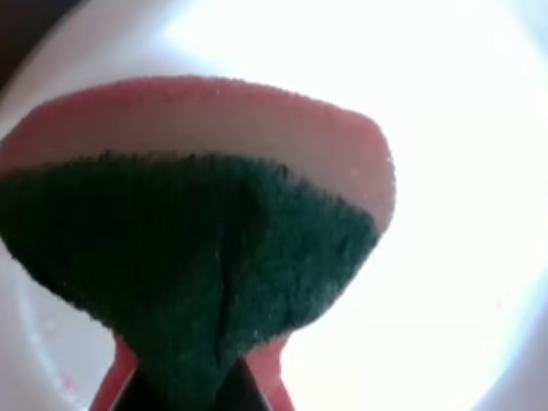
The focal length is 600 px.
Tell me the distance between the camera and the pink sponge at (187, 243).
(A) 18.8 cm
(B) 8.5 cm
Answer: B
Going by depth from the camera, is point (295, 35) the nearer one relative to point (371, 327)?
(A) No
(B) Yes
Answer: B
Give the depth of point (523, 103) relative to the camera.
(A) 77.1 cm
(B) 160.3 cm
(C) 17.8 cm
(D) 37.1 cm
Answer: C
